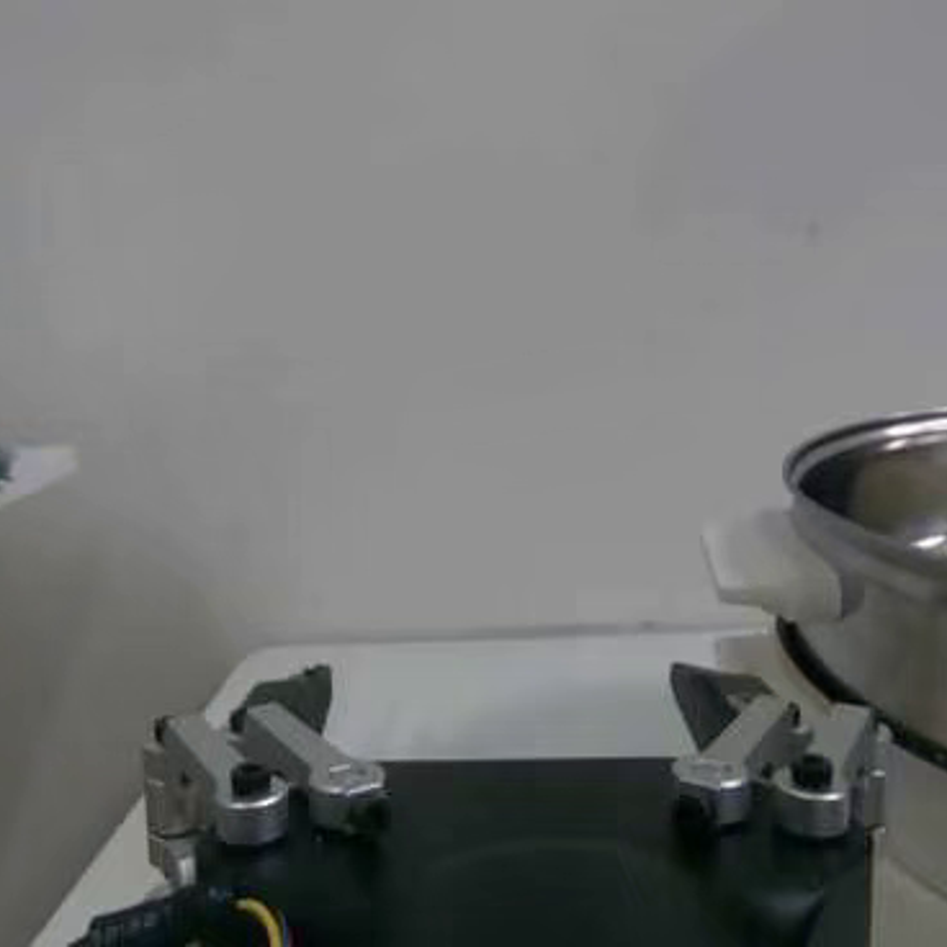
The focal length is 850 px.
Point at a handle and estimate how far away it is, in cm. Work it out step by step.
Location: (770, 572)
Endpoints: (708, 566), (829, 566)
Apparent size = 829 - 708 = 121 px
Physical size ≈ 4.6 cm
Distance from the camera = focal length * physical size / apparent size = 850 * 4.6 / 121 = 32.3 cm
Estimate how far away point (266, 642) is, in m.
0.774
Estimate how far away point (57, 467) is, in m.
0.598
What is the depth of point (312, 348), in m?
0.702
